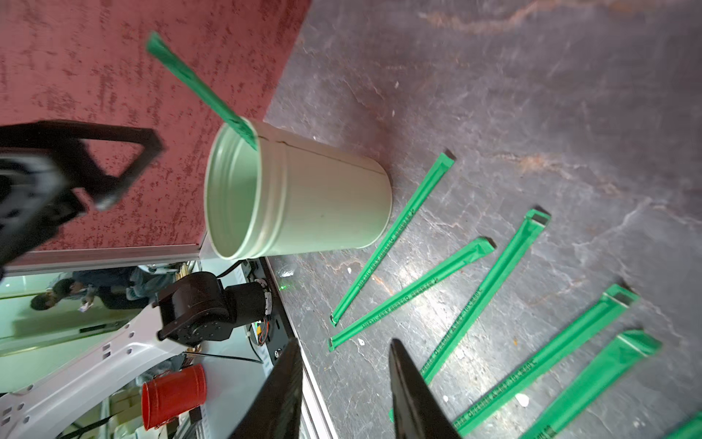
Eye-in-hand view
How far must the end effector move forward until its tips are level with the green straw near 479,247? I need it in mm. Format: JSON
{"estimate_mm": 113}

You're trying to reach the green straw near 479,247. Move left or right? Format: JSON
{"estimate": "right"}

